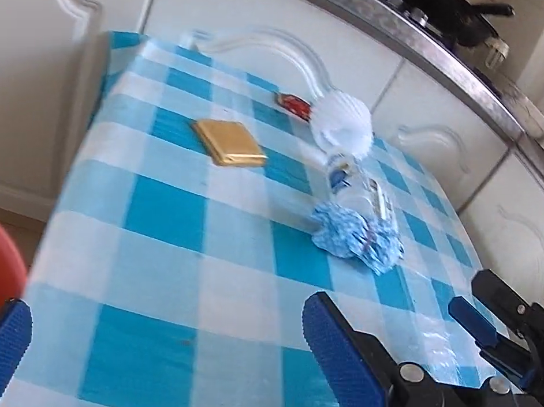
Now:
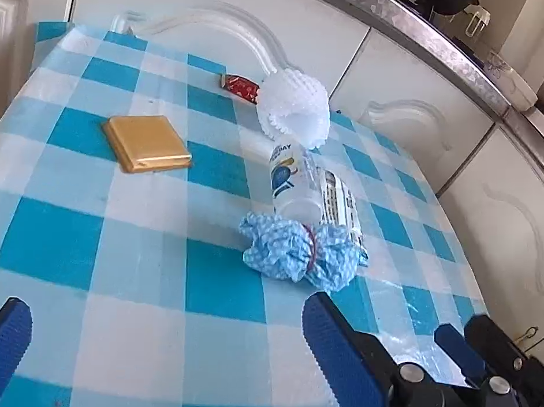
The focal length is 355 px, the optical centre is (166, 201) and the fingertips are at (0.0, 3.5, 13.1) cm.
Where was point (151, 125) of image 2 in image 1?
[232, 129]
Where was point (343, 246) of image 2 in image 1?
[389, 234]
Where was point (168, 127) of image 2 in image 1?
[245, 131]
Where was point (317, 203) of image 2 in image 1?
[368, 200]
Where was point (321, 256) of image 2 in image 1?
[374, 240]
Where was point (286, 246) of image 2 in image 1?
[352, 226]
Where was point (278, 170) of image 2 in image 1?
[335, 173]
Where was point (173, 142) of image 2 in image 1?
[250, 144]
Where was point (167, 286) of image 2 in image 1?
[260, 255]
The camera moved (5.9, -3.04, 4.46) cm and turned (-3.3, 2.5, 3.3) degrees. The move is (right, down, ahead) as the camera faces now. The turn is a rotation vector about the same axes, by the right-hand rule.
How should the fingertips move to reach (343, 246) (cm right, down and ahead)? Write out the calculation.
In image 1: (389, 234)
Lens distortion: large, but it has little effect on this depth
Without the rotation = (389, 234) rotated by (3.3, -2.5, -3.3) degrees = (368, 201)
Parallax in y = 201 - 246 = -45 px
Pixels from centre = 201 - 201 = 0 px
Depth = (focal length · move down - pixels from centre · move ahead) / parallax = (355 · (-3.04) - 0 · 4.46) / (-45) = (-1079.2 - 0) / (-45) = -1079.2 / (-45) = 24.0 cm
Right of the camera ≈ 13.3 cm
Down from the camera ≈ 3.4 cm
Offset = (right, down, depth) - fingertips = (13.3, 3.4, 24.0) - (0.0, 3.5, 13.1) = (13.3, -0.1, 10.9) cm
Is that point where the fingertips would close? no
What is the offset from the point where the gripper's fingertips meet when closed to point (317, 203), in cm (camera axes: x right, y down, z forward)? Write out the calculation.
In image 1: (368, 200)
Lens distortion: too large to triangulate
Depth ≈ 25.3 cm
Right of the camera ≈ 11.5 cm
Down from the camera ≈ 0.2 cm
Offset = (right, down, depth) - fingertips = (11.5, 0.2, 25.3) - (0.0, 3.5, 13.1) = (11.5, -3.3, 12.2) cm
Is that point where the fingertips would close? no
